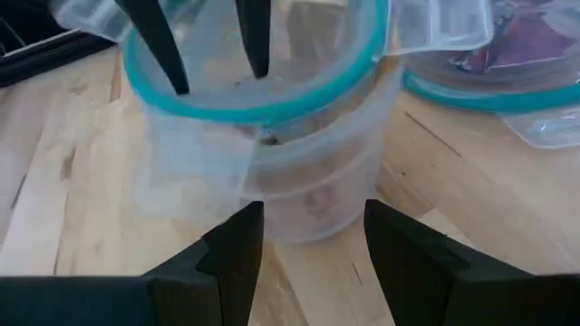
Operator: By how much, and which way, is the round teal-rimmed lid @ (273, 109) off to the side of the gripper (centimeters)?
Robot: 1.5 cm to the left.
